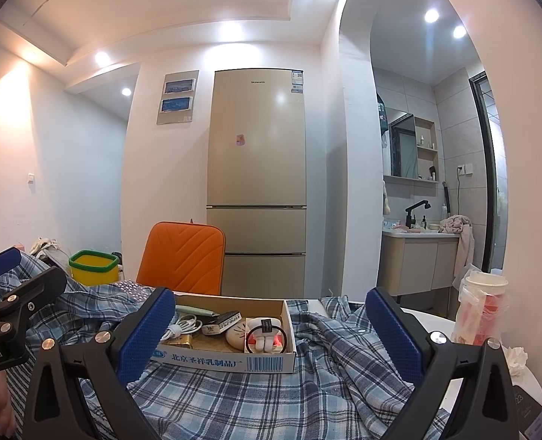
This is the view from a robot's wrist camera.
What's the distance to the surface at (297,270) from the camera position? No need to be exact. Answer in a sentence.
It's about 1195 mm away.
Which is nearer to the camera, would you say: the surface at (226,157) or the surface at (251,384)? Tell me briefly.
the surface at (251,384)
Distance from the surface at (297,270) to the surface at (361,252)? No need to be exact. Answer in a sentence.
I get 406 mm.
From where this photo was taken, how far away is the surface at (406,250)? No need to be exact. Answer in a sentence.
I'd estimate 1271 mm.
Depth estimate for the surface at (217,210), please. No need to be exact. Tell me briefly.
Looks like 1171 mm.
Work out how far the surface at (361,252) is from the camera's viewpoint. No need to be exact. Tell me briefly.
1277 mm, roughly.
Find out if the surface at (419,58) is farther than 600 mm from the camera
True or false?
True
